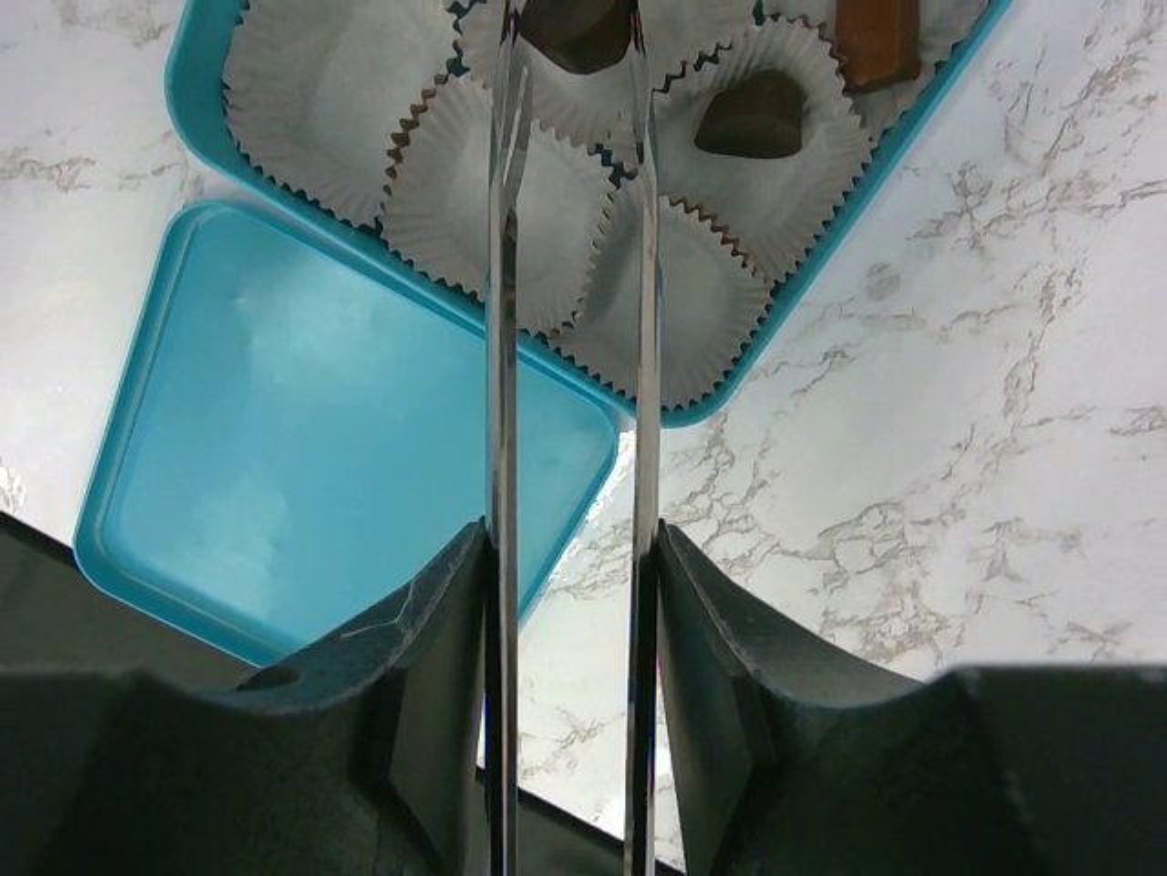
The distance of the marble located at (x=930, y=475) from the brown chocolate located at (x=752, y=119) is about 15.2 cm.
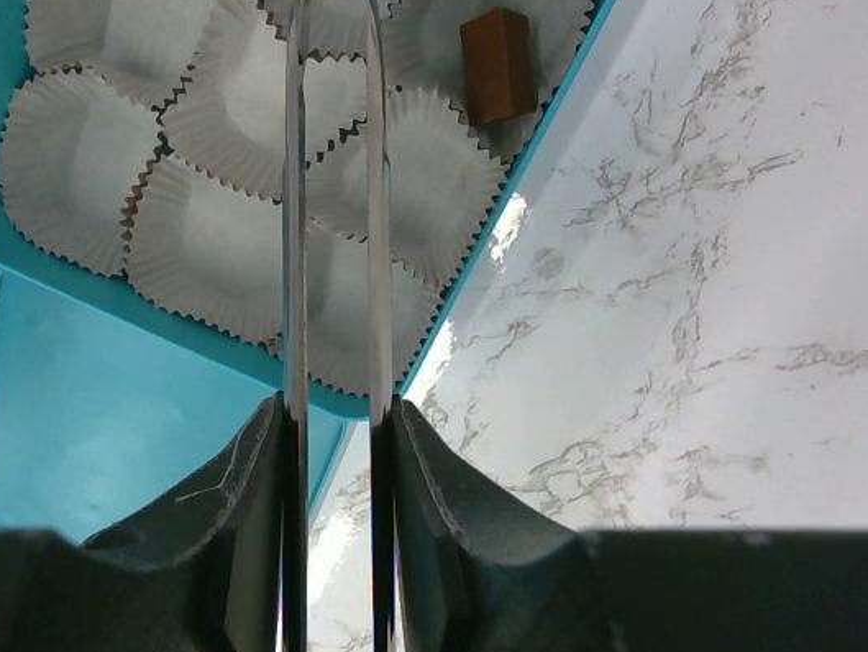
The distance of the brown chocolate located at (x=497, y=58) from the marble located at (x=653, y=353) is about 14.2 cm.
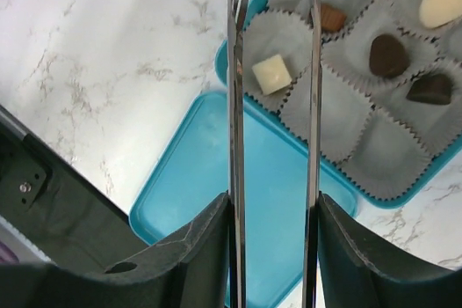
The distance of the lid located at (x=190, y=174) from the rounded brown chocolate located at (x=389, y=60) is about 22.0 cm.
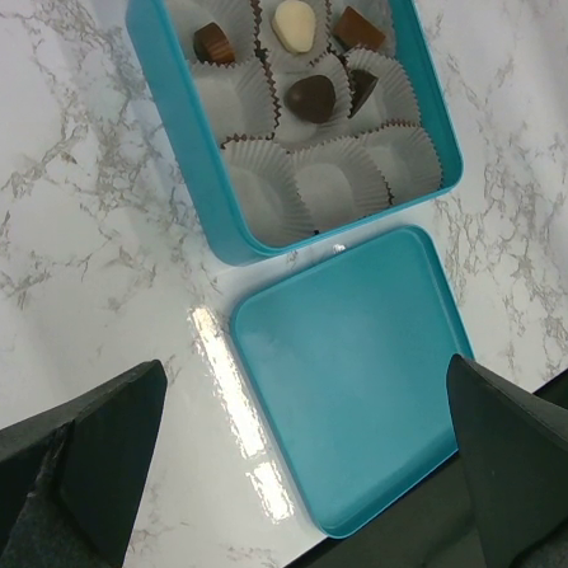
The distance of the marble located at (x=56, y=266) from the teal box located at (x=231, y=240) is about 10.1 cm.
